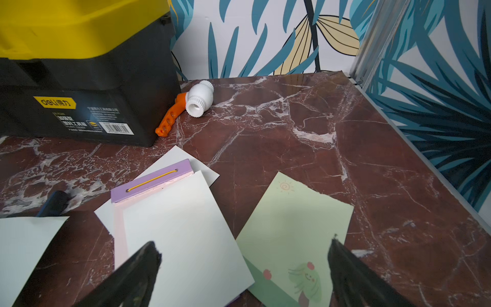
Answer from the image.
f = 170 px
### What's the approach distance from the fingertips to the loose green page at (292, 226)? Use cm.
7.0

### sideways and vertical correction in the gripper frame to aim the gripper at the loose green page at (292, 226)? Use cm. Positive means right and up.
[5.4, -6.1]

